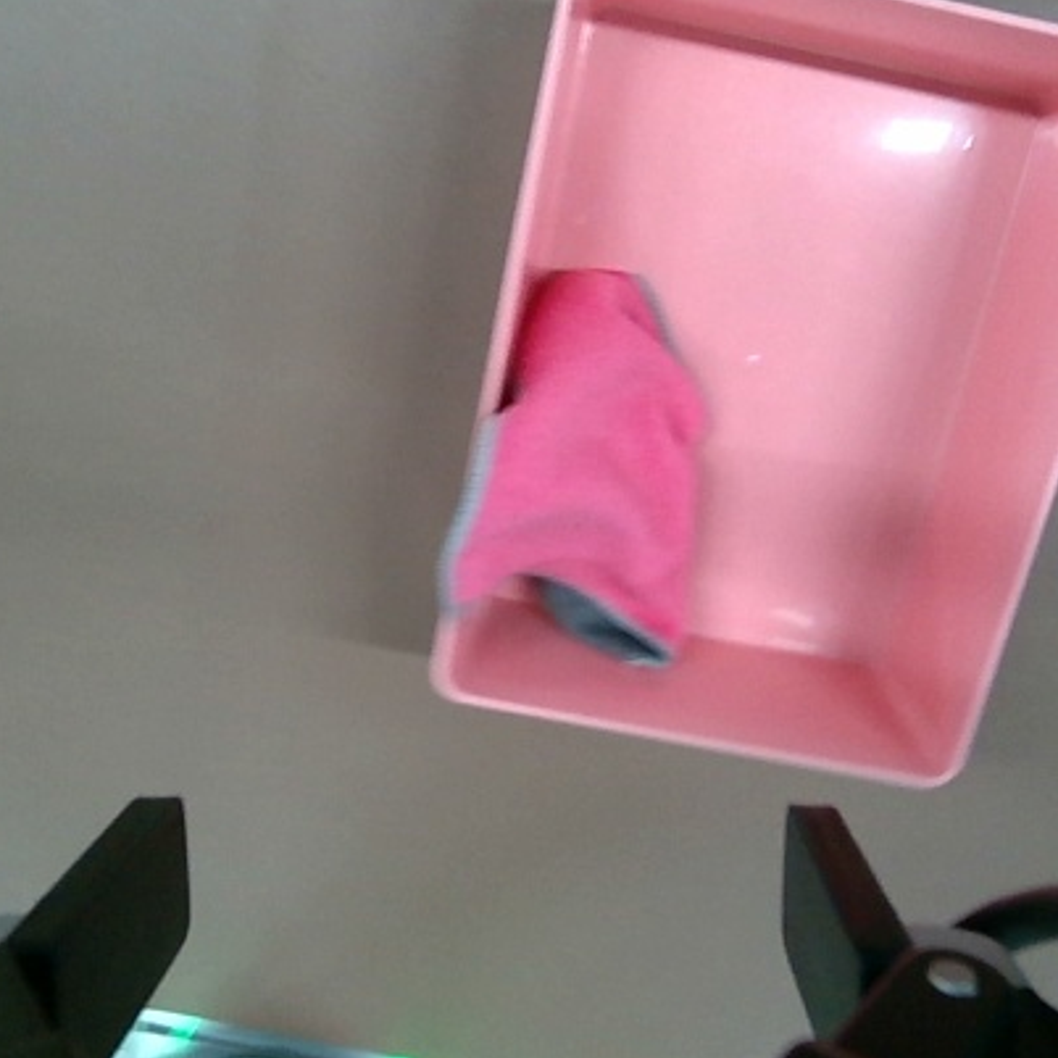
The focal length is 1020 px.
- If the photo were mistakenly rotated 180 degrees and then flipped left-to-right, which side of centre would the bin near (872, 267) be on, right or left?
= right
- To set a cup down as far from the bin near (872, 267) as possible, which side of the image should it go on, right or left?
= left
